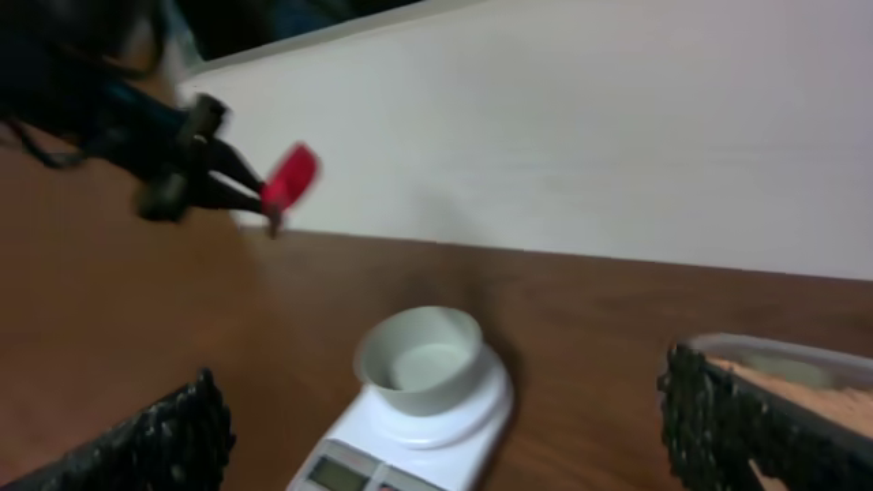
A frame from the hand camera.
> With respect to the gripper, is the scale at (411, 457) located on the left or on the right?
Left
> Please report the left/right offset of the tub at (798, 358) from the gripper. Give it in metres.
0.283 meters right
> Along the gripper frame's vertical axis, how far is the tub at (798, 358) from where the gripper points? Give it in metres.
0.151 meters down
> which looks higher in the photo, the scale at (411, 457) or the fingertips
The fingertips
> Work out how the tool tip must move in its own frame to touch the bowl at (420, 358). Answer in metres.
0.014 meters left, 0.235 meters down, 0.306 meters forward
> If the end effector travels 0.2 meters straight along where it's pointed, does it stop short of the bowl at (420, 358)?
Yes
